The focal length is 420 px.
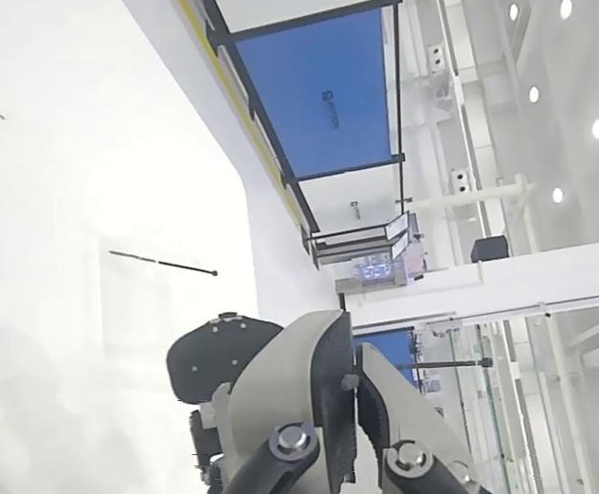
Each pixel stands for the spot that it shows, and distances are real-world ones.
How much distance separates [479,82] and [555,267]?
2.836m

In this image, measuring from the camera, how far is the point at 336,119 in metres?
2.372

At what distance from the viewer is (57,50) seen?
13.78 inches

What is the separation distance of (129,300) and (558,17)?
4.606 meters

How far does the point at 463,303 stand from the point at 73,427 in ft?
8.778

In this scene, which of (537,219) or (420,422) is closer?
(420,422)

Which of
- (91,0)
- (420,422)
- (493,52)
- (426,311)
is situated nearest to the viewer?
(420,422)

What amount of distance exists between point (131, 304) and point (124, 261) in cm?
3.8

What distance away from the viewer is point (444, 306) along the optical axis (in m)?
2.705

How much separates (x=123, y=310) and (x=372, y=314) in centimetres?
274.4

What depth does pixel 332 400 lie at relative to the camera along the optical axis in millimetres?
101

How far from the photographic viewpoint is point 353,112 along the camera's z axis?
2.313 metres

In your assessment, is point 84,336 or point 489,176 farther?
point 489,176

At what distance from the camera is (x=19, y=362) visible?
259mm

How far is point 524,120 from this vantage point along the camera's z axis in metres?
4.226

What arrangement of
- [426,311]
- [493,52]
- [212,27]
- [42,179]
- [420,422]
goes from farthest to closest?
[493,52], [426,311], [212,27], [42,179], [420,422]

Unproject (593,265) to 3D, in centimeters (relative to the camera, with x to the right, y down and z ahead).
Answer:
(171.7, 12.1, 229.0)

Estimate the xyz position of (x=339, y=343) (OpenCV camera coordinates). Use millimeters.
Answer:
(12, 28, 115)

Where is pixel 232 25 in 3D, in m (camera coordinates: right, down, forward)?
(-0.239, -0.830, 1.869)

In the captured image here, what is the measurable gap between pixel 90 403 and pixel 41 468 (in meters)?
0.056

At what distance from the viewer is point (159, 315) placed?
16.43 inches

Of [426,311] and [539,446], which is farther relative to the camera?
[539,446]

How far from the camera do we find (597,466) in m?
3.344
